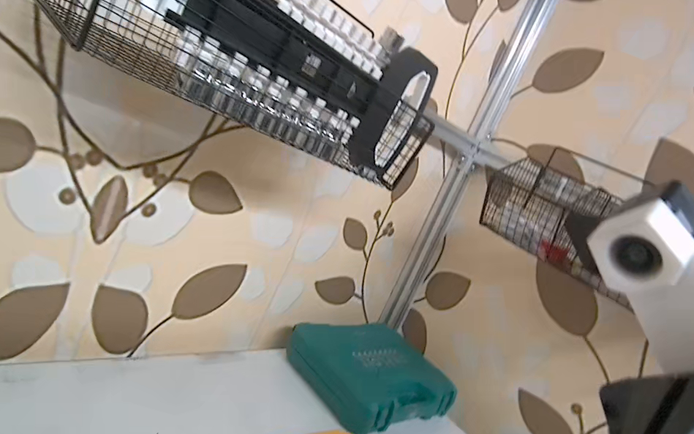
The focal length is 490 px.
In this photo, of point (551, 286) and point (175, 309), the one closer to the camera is point (175, 309).
